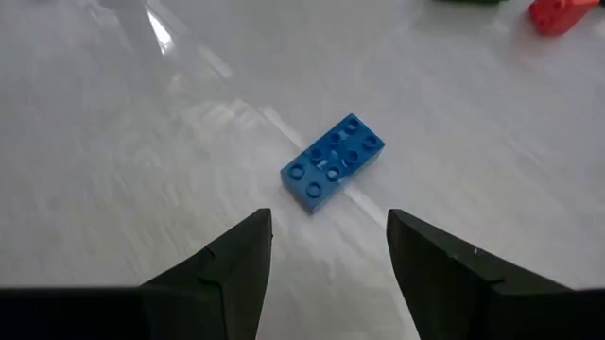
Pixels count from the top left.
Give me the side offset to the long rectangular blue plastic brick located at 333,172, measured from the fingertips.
right: 0.3 in
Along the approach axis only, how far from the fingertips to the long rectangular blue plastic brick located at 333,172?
3.4 in
